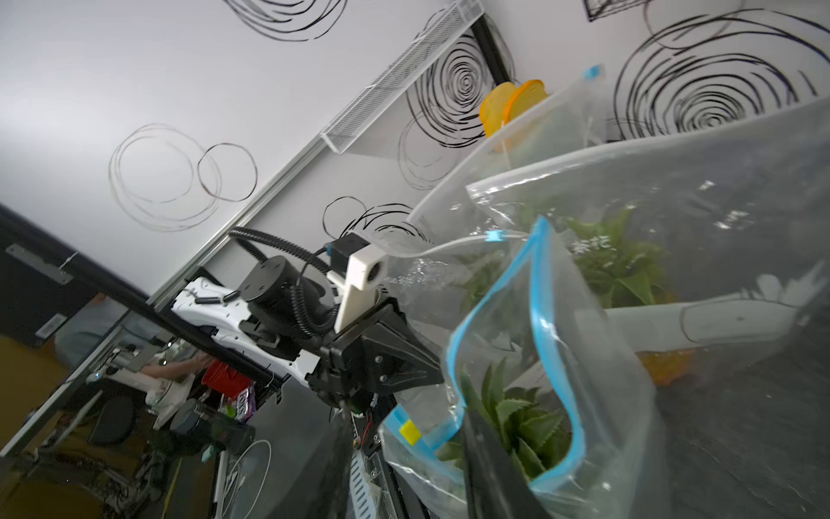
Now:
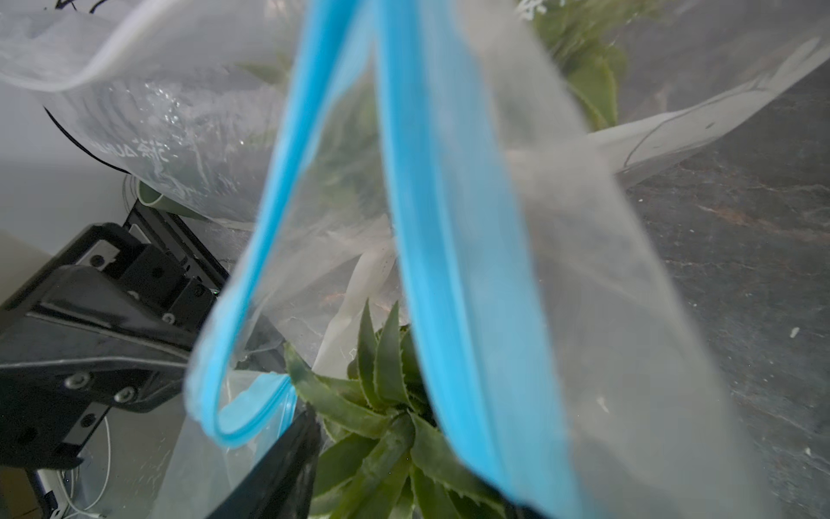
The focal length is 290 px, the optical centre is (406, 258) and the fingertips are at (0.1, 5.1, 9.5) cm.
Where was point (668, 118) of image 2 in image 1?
[687, 306]
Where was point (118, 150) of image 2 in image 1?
[390, 279]
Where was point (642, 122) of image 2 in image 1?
[665, 305]
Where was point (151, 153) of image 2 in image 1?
[404, 283]
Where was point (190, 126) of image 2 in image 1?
[428, 274]
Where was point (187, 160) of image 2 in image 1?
[419, 287]
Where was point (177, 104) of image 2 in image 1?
[426, 265]
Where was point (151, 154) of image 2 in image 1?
[404, 283]
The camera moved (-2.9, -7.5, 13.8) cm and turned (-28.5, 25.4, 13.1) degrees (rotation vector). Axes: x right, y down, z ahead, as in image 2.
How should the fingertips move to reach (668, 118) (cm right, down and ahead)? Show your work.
Match in image 1: (687, 306)
Lens distortion: small
Corrected for the turn = (687, 306) rotated by (28.5, -25.4, -13.1) degrees = (504, 121)
Parallax in x = 504 - 668 = -164 px
Pixels from centre = 504 - 406 = 98 px
Depth = (focal length * move right - pixels from centre * move ahead) / parallax = (290 * (-2.9) - 98 * 13.8) / (-164) = (-841 - 1352.4) / (-164) = -2193.4 / (-164) = 13.4 cm
Right of the camera: about 12.1 cm
Down from the camera: about -6.0 cm
Offset = (right, down, depth) - fingertips = (12.1, -6.0, 13.4) - (0.1, 5.1, 9.5) = (12.0, -11.1, 3.9) cm
Between the fingers? no
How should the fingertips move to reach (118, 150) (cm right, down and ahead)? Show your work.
Match in image 1: (390, 279)
Lens distortion: small
Corrected for the turn = (390, 279) rotated by (28.5, -25.4, -13.1) degrees = (225, 139)
Parallax in x = 225 - 118 = 107 px
Pixels from centre = 225 - 406 = -181 px
Depth = (focal length * move right - pixels from centre * move ahead) / parallax = (290 * (-2.9) - (-181) * 13.8) / 107 = (-841 - (-2497.8)) / 107 = 1656.8 / 107 = 15.5 cm
Right of the camera: about -15.5 cm
Down from the camera: about -5.4 cm
Offset = (right, down, depth) - fingertips = (-15.5, -5.4, 15.5) - (0.1, 5.1, 9.5) = (-15.6, -10.5, 6.0) cm
Between the fingers? no
